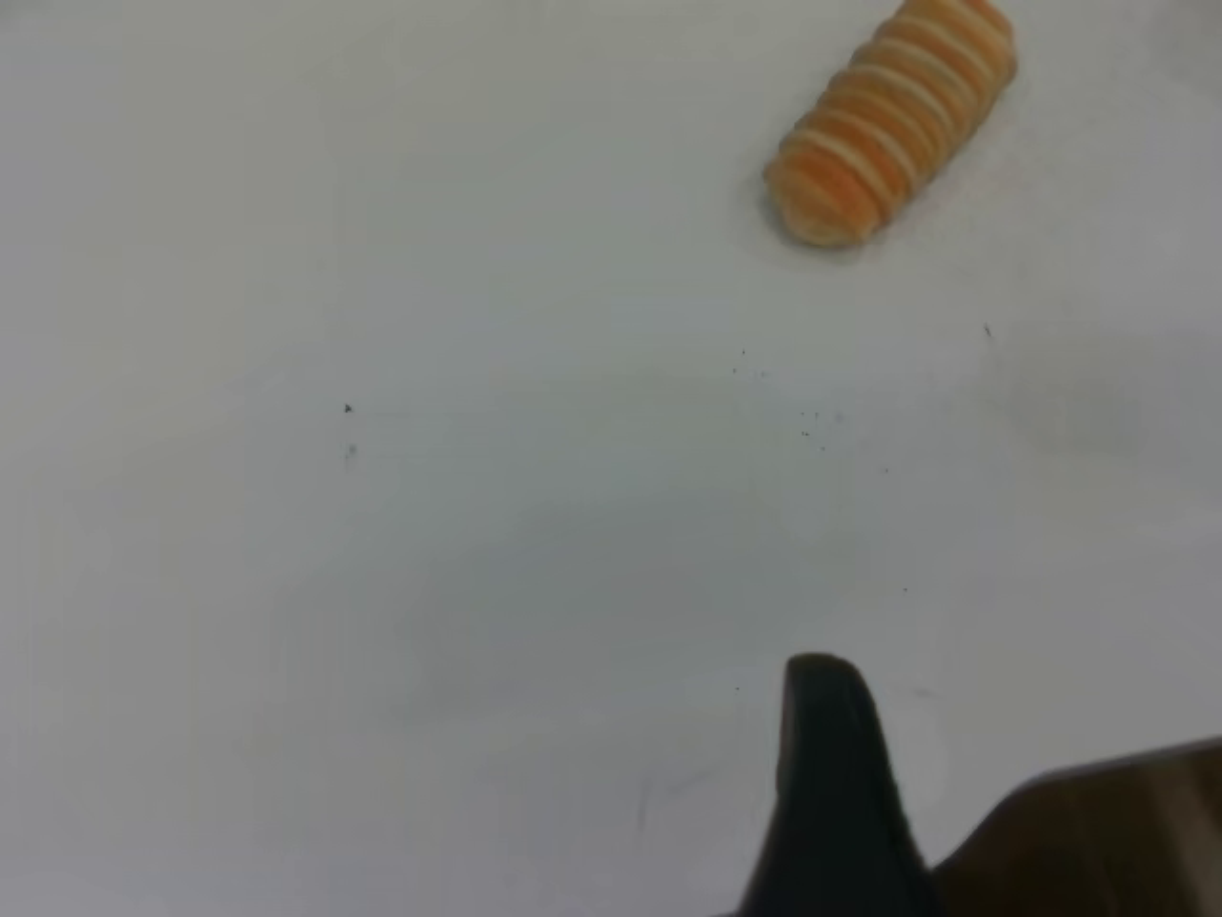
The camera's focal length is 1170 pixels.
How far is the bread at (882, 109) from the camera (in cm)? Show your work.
True span ≈ 6.1 cm
Edges: (841, 71), (942, 165)
Span in pixels = √((942 - 841)² + (165 - 71)²) = 138 px
Distance from the camera = focal length × true span / span in pixels = 1170 × 6.1 / 138 = 51.7 cm
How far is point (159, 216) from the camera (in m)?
0.547
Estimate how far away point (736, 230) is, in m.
0.527
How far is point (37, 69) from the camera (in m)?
0.594
